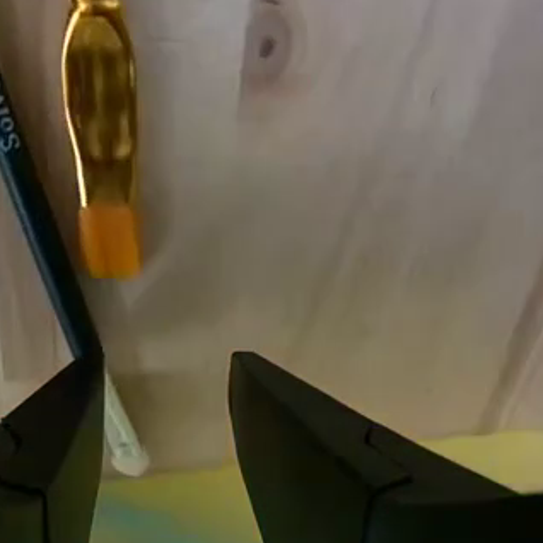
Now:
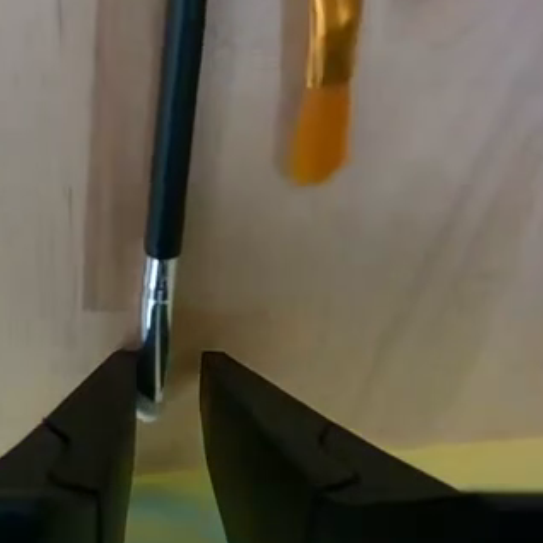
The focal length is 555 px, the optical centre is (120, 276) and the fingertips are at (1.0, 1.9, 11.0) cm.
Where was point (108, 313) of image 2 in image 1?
[29, 380]
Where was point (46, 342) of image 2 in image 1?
out of view
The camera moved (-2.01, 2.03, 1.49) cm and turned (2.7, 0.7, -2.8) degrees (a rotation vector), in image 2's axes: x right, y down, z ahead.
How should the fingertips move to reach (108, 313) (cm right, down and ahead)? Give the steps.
In image 1: (29, 380)
Lens distortion: small
With the camera's turn undone = (29, 380) rotated by (-2.7, -0.7, 2.8) degrees = (15, 403)
Disparity in x = 15 - 108 = -93 px
Pixels from centre = 15 - 120 = -105 px
Depth = (focal length * move right - pixels from centre * move ahead) / disparity = (555 * (-2.01) - (-105) * 1.49) / (-93) = (-1115.55 - (-156.45)) / (-93) = -959.1 / (-93) = 10.3 cm
Right of the camera = (x - centre x) * depth / focal length = (108 - 120) * 10.3 / 555 = -0.2 cm
Down from the camera = (y - centre y) * depth / focal length = (313 - 276) * 10.3 / 555 = 0.7 cm
From the fingertips = (right, down, depth) - fingertips = (-0.2, 0.7, 10.3) - (1.0, 1.9, 11.0) = (-1.2, -1.2, -0.7) cm
Would closing now pinch that exact spot? maybe
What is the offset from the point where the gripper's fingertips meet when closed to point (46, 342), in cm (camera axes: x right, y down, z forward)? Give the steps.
In image 1: out of view, so can't triangulate
Depth ≈ 10.4 cm
Right of the camera = (x - centre x) * depth / focal length = (46 - 120) * 10.4 / 555 = -1.4 cm
Down from the camera = (y - centre y) * depth / focal length = (342 - 276) * 10.4 / 555 = 1.2 cm
From the fingertips = (right, down, depth) - fingertips = (-1.4, 1.2, 10.4) - (1.0, 1.9, 11.0) = (-2.4, -0.7, -0.6) cm
Would closing now pinch that exact spot? maybe
